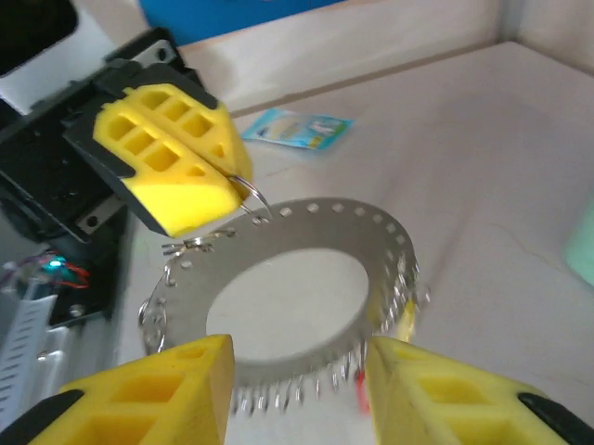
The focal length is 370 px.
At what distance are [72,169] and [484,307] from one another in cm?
32.2

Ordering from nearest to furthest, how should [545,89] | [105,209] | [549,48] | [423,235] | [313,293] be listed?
[105,209], [313,293], [423,235], [545,89], [549,48]

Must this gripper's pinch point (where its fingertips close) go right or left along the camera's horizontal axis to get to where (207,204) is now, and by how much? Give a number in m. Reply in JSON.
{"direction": "left", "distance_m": 0.034}

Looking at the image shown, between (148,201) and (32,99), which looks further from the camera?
(32,99)

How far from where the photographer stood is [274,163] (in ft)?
1.75

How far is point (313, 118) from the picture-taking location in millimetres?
567

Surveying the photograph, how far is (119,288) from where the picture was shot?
41.5 cm

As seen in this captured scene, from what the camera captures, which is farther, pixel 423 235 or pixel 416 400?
pixel 423 235

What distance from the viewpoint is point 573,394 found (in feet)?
0.85

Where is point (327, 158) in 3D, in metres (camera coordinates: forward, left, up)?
(0.518, -0.045, 0.091)

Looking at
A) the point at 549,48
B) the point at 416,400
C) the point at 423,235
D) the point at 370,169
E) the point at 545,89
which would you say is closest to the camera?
the point at 416,400

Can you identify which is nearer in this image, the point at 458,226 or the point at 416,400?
the point at 416,400

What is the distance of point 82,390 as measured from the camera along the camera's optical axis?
0.06 metres

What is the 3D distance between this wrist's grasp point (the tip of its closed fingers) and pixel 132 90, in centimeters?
12.4

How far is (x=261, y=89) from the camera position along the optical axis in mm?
688

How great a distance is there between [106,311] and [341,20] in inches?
23.19

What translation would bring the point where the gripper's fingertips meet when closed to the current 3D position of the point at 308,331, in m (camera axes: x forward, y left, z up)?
(0.238, -0.011, -0.066)

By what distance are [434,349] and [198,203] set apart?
0.822 ft

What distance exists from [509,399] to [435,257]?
320 millimetres

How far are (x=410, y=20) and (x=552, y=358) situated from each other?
2.017 ft

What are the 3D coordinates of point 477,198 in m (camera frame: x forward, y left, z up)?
(0.410, -0.206, 0.027)

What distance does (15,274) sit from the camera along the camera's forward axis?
461 millimetres

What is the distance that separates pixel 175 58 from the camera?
18.6 cm

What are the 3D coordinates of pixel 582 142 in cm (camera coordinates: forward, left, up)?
(44.4, -35.4, 9.9)

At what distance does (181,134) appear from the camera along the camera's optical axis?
0.451 ft

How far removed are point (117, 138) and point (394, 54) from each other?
26.95 inches

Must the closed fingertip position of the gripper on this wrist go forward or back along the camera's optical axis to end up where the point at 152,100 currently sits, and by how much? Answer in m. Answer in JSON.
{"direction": "forward", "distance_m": 0.056}
